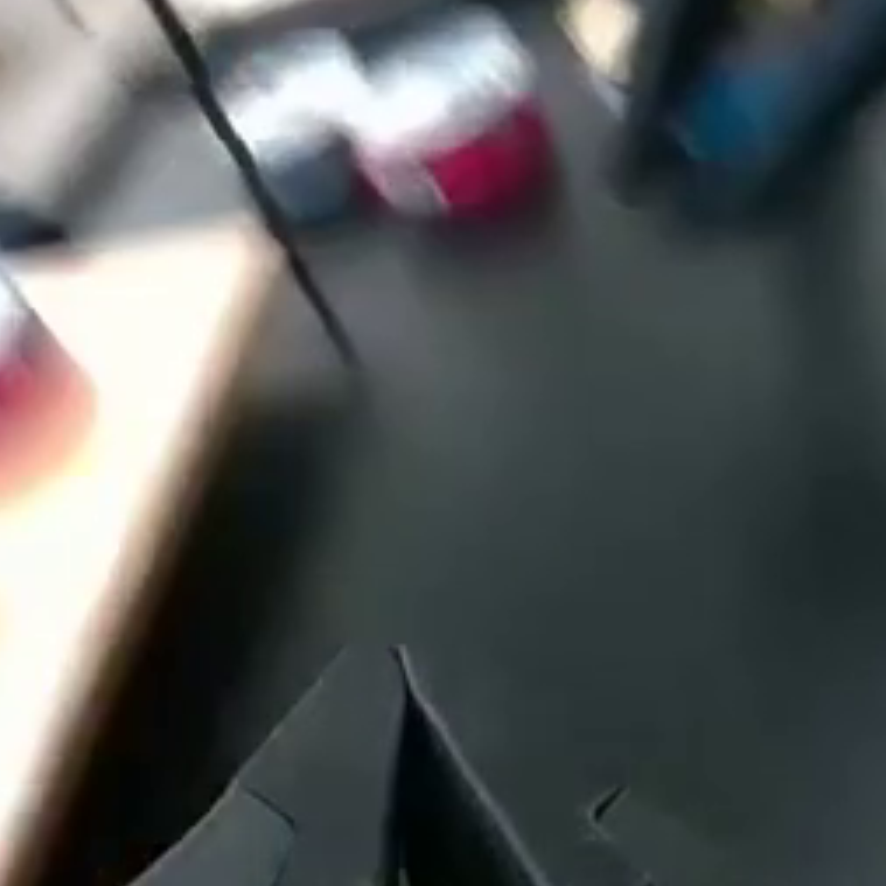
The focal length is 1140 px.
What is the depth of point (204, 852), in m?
0.065
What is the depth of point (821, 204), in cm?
40.2
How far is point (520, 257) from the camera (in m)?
0.461
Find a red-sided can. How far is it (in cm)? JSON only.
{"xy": [453, 134], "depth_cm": 48.9}
